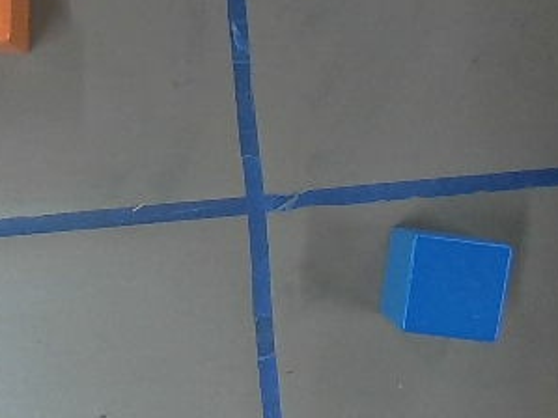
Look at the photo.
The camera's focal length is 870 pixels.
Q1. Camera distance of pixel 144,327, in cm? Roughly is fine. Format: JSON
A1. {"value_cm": 47}

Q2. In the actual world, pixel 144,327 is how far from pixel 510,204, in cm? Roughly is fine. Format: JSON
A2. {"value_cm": 21}

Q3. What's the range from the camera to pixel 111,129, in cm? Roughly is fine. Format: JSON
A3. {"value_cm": 46}

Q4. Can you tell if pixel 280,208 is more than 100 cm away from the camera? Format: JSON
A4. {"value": false}

